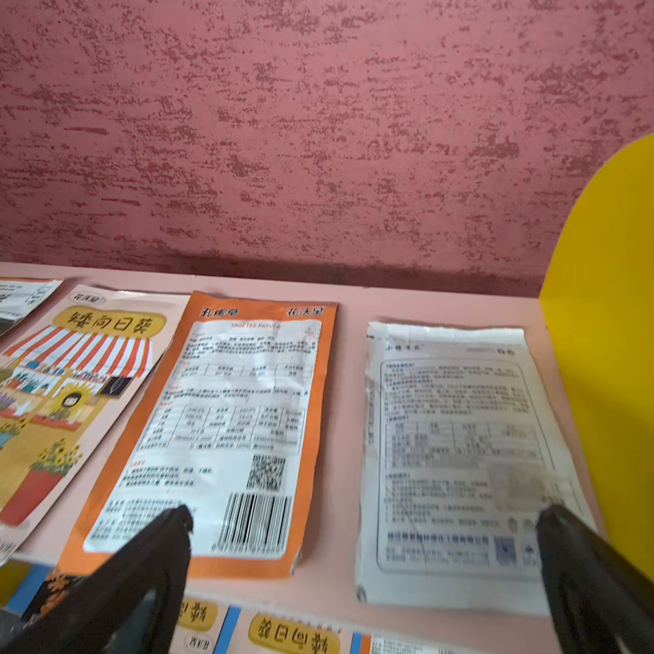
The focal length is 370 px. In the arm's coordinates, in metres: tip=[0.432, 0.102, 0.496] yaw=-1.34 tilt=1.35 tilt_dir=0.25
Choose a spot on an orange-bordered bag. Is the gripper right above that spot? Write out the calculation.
Orange-bordered bag: pixel (231, 431)
Where the gripper would land: (370, 620)
Gap right in the picture ~ -0.074 m
Gap up in the picture ~ 0.077 m
Picture right, in the arm's axes = (cos(yaw), sin(yaw)) = (cos(-1.34), sin(-1.34)) = (0.229, -0.973)
Picture up, in the arm's axes = (-sin(yaw), cos(yaw)) = (0.973, 0.229)
Move = gap right * picture right + gap up * picture up = -0.074 * (0.229, -0.973) + 0.077 * (0.973, 0.229) = (0.058, 0.090) m
New position = tip + move = (0.432, 0.102) + (0.058, 0.090) = (0.490, 0.192) m
Length of the move = sqrt(0.058**2 + 0.090**2) = 0.107 m
Lined up (within 0.02 m)? 0.107 >= 0.02, so no
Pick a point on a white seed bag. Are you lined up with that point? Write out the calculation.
White seed bag: pixel (458, 452)
Where the gripper would land: (370, 620)
Gap right in the picture ~ 0.046 m
Gap up in the picture ~ 0.065 m
Picture right, in the arm's axes = (cos(yaw), sin(yaw)) = (cos(-1.34), sin(-1.34)) = (0.229, -0.973)
Picture up, in the arm's axes = (-sin(yaw), cos(yaw)) = (0.973, 0.229)
Move = gap right * picture right + gap up * picture up = 0.046 * (0.229, -0.973) + 0.065 * (0.973, 0.229) = (0.074, -0.030) m
New position = tip + move = (0.432, 0.102) + (0.074, -0.030) = (0.506, 0.072) m
Length of the move = sqrt(0.074**2 + (-0.030)**2) = 0.080 m
Lined up (within 0.02 m)? 0.080 >= 0.02, so no
